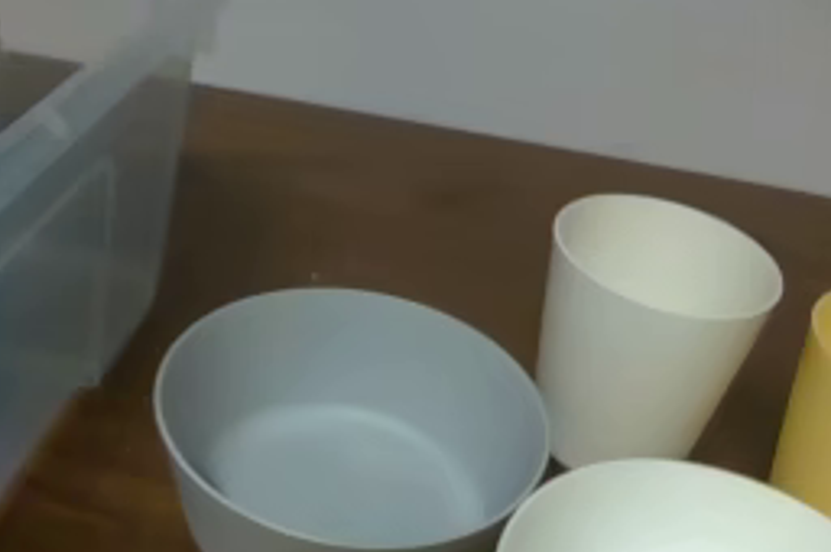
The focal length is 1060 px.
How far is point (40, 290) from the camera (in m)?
0.293
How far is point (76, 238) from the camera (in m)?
0.309
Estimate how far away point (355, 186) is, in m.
0.544
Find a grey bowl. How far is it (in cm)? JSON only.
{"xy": [348, 414], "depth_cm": 38.0}
